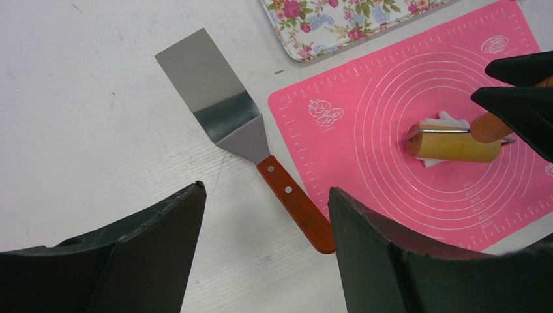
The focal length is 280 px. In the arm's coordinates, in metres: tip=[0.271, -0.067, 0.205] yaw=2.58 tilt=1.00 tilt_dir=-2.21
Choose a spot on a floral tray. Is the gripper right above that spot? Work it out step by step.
Floral tray: pixel (319, 25)
Where the gripper would land: (251, 190)
Error right in the image ≈ 0.084 m
Error up in the image ≈ 0.216 m
Image right, in the arm's axes = (cos(yaw), sin(yaw)) = (cos(2.58), sin(2.58)) = (-0.846, 0.533)
Image up, in the arm's axes = (-sin(yaw), cos(yaw)) = (-0.533, -0.846)
Move = error right × image right + error up × image up = 0.084 × (-0.846, 0.533) + 0.216 × (-0.533, -0.846) = (-0.186, -0.138) m
Target = tip + move = (0.271, -0.067) + (-0.186, -0.138) = (0.085, -0.205) m
Length of the move = √((-0.186)² + (-0.138)²) = 0.232 m
Lined up (within 0.02 m)? 0.232 ≥ 0.02, so no
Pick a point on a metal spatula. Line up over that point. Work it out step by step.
Metal spatula: pixel (214, 94)
Where the gripper would land: (251, 190)
Error right in the image ≈ -0.048 m
Error up in the image ≈ 0.118 m
Image right, in the arm's axes = (cos(yaw), sin(yaw)) = (cos(2.58), sin(2.58)) = (-0.846, 0.533)
Image up, in the arm's axes = (-sin(yaw), cos(yaw)) = (-0.533, -0.846)
Move = error right × image right + error up × image up = -0.048 × (-0.846, 0.533) + 0.118 × (-0.533, -0.846) = (-0.022, -0.125) m
Target = tip + move = (0.271, -0.067) + (-0.022, -0.125) = (0.249, -0.192) m
Length of the move = √((-0.022)² + (-0.125)²) = 0.127 m
Already lined up (within 0.02 m)? 0.127 ≥ 0.02, so no
